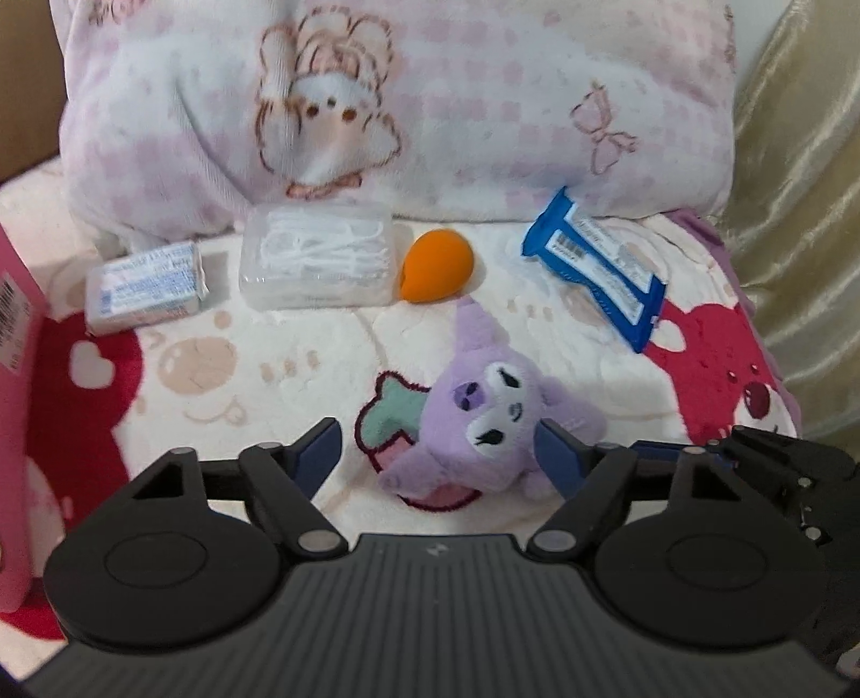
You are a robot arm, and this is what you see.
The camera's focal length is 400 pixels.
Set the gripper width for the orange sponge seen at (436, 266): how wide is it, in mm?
Approx. 45 mm.

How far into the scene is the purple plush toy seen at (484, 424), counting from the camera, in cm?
Approx. 18.2 cm.

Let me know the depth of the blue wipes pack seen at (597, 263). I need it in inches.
Approx. 10.9 in.

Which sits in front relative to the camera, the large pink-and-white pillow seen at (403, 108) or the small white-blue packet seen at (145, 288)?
The small white-blue packet.

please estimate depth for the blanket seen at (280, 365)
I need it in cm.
Approx. 20.7 cm.

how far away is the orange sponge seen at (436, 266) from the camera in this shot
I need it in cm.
Approx. 23.3 cm.

